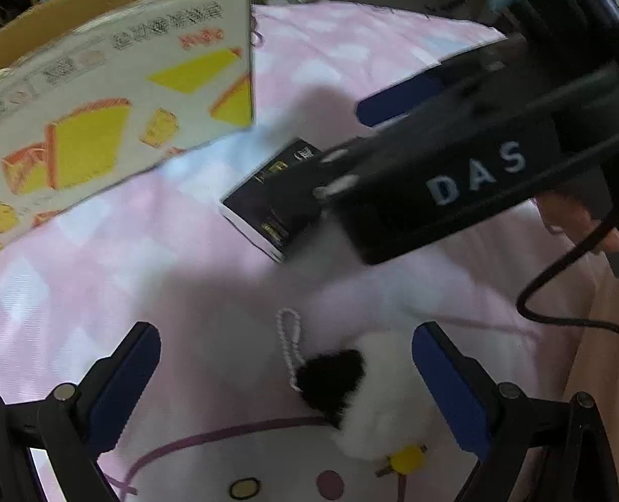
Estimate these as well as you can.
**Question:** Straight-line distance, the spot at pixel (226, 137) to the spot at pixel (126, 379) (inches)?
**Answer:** around 6.9 inches

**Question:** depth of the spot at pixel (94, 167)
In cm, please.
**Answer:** around 15.4 centimetres

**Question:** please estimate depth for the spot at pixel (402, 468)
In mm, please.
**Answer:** around 119 millimetres

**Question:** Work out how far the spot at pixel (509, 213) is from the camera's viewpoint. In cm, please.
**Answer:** around 20.4 centimetres

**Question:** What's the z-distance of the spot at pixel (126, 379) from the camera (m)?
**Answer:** around 0.077 metres

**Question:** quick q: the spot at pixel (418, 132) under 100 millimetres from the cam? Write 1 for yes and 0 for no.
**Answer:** 1

